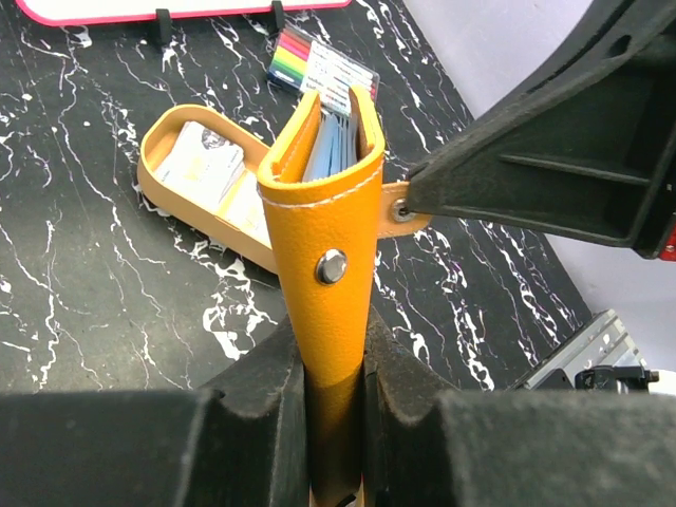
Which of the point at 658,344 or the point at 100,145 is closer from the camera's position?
the point at 100,145

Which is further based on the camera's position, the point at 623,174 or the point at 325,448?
the point at 623,174

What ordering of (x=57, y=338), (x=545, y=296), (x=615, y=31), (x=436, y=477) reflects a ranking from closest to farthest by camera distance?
(x=436, y=477) < (x=615, y=31) < (x=57, y=338) < (x=545, y=296)

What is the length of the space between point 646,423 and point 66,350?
14.76 inches

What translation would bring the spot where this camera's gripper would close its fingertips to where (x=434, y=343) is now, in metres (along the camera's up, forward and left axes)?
(-0.081, 0.355, -0.108)

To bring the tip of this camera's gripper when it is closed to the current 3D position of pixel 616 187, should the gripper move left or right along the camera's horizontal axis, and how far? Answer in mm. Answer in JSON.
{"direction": "right", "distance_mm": 99}

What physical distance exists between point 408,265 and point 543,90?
38.9 centimetres

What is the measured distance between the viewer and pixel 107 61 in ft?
1.46

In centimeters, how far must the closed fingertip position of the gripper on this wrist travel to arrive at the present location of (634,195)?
10.9

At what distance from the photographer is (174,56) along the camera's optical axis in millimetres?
488

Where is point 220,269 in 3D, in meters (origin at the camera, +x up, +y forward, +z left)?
(-0.015, 0.415, 0.106)

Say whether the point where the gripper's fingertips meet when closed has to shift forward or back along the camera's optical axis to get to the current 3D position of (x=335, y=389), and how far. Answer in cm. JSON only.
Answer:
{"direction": "back", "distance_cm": 5.6}

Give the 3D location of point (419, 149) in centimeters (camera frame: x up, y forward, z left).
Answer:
(14.4, 63.4, -11.4)

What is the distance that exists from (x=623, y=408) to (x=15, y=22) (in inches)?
21.31

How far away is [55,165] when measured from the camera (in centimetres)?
38.0

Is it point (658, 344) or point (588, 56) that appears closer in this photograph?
point (588, 56)

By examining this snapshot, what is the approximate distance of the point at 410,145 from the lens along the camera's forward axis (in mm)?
627

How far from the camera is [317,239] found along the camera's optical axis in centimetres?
7.6

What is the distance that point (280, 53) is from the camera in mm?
550

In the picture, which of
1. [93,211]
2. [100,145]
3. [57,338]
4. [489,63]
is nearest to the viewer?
[57,338]

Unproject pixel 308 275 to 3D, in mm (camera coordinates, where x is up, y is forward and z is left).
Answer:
(-4, 79, 5)

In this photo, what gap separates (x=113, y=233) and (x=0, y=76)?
16.8cm

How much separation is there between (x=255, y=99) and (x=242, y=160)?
0.11 m

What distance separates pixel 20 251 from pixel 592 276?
0.73m

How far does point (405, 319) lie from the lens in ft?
1.63

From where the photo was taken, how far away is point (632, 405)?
0.03m

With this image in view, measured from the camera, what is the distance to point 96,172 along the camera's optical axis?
395mm
